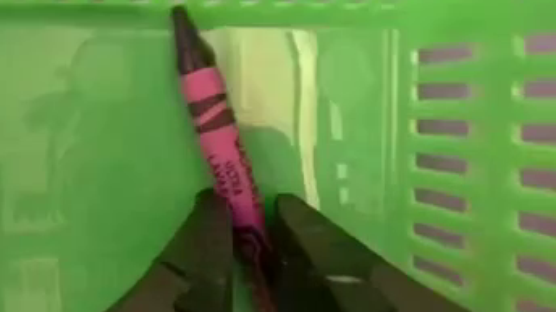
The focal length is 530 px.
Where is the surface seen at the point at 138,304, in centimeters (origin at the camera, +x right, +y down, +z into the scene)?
(-1.7, 1.8, 6.2)

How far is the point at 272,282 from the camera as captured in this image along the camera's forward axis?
101 millimetres

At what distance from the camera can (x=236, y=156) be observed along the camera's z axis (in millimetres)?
99

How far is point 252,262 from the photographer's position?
103 millimetres

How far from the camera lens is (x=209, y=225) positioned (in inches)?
3.45

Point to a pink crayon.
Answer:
[222, 151]

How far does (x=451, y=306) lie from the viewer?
0.218 ft

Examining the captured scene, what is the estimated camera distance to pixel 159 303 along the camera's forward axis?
0.063 metres

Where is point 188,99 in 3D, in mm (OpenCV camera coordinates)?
(-17, -11, 97)

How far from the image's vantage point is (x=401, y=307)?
65 millimetres

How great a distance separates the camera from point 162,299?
6.3cm
